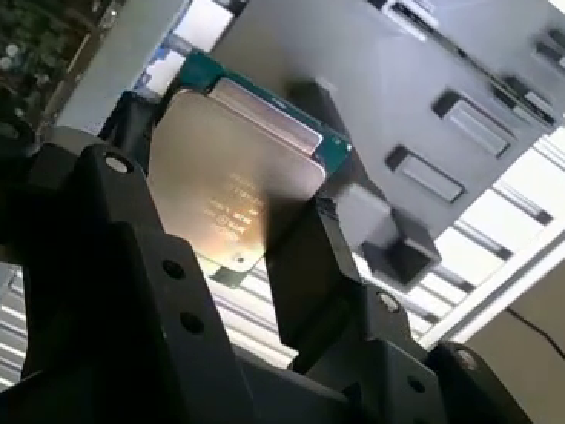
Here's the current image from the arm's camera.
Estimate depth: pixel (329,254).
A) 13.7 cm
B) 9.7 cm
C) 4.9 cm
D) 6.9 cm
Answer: A) 13.7 cm
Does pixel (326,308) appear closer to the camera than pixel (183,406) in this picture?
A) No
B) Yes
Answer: A) No
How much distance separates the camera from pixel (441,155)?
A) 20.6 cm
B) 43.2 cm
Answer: B) 43.2 cm
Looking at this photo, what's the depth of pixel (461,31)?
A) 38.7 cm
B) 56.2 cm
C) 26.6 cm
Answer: A) 38.7 cm
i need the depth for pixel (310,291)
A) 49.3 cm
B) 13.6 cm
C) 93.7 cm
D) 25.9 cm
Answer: B) 13.6 cm
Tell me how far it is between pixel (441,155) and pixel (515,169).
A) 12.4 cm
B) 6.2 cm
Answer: B) 6.2 cm
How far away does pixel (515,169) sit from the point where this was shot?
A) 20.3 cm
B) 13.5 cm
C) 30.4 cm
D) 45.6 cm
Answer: D) 45.6 cm
